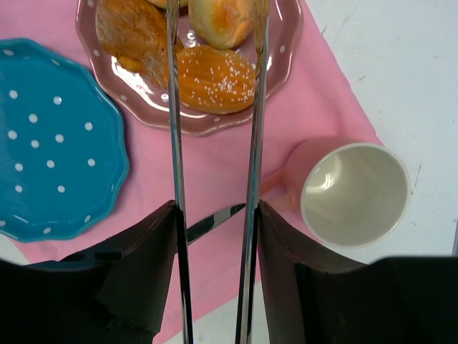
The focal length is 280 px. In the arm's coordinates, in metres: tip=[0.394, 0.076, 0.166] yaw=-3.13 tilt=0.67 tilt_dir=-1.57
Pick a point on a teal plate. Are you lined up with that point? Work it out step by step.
Teal plate: at (64, 161)
Spot straight below the gripper: (221, 161)
Offset right in the picture: about -0.161 m
Offset up in the picture: about -0.001 m
Picture right, in the arm's axes = (cos(yaw), sin(yaw)) = (cos(-3.13), sin(-3.13)) = (-1.000, -0.012)
Picture up, in the arm's axes = (-sin(yaw), cos(yaw)) = (0.012, -1.000)
Move = offset right * picture right + offset up * picture up = -0.161 * (-1.000, -0.012) + (-0.001) * (0.012, -1.000) = (0.161, 0.003) m
New position = tip + move = (0.394, 0.076) + (0.161, 0.003) = (0.555, 0.079) m
Distance to move = sqrt(0.161^2 + 0.003^2) = 0.161 m
Lined up (within 0.02 m)? 0.161 >= 0.02, so no
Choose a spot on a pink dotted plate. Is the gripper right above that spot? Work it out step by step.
Pink dotted plate: at (131, 91)
Spot straight below the gripper: (221, 161)
Offset right in the picture: about -0.086 m
Offset up in the picture: about 0.068 m
Picture right, in the arm's axes = (cos(yaw), sin(yaw)) = (cos(-3.13), sin(-3.13)) = (-1.000, -0.012)
Picture up, in the arm's axes = (-sin(yaw), cos(yaw)) = (0.012, -1.000)
Move = offset right * picture right + offset up * picture up = -0.086 * (-1.000, -0.012) + 0.068 * (0.012, -1.000) = (0.087, -0.067) m
New position = tip + move = (0.394, 0.076) + (0.087, -0.067) = (0.481, 0.009) m
Distance to move = sqrt(0.087^2 + (-0.067)^2) = 0.110 m
Lined up (within 0.02 m)? 0.110 >= 0.02, so no
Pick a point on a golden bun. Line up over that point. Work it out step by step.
Golden bun: at (223, 21)
Spot straight below the gripper: (221, 161)
Offset right in the picture: about 0.002 m
Offset up in the picture: about 0.117 m
Picture right, in the arm's axes = (cos(yaw), sin(yaw)) = (cos(-3.13), sin(-3.13)) = (-1.000, -0.012)
Picture up, in the arm's axes = (-sin(yaw), cos(yaw)) = (0.012, -1.000)
Move = offset right * picture right + offset up * picture up = 0.002 * (-1.000, -0.012) + 0.117 * (0.012, -1.000) = (-0.001, -0.117) m
New position = tip + move = (0.394, 0.076) + (-0.001, -0.117) = (0.393, -0.041) m
Distance to move = sqrt((-0.001)^2 + (-0.117)^2) = 0.117 m
Lined up before moving (within 0.02 m)? 0.117 >= 0.02, so no
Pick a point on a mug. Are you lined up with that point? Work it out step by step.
Mug: at (347, 184)
Spot straight below the gripper: (221, 161)
Offset right in the picture: about 0.128 m
Offset up in the picture: about -0.020 m
Picture right, in the arm's axes = (cos(yaw), sin(yaw)) = (cos(-3.13), sin(-3.13)) = (-1.000, -0.012)
Picture up, in the arm's axes = (-sin(yaw), cos(yaw)) = (0.012, -1.000)
Move = offset right * picture right + offset up * picture up = 0.128 * (-1.000, -0.012) + (-0.020) * (0.012, -1.000) = (-0.128, 0.018) m
New position = tip + move = (0.394, 0.076) + (-0.128, 0.018) = (0.266, 0.094) m
Distance to move = sqrt((-0.128)^2 + 0.018^2) = 0.129 m
Lined up (within 0.02 m)? 0.129 >= 0.02, so no
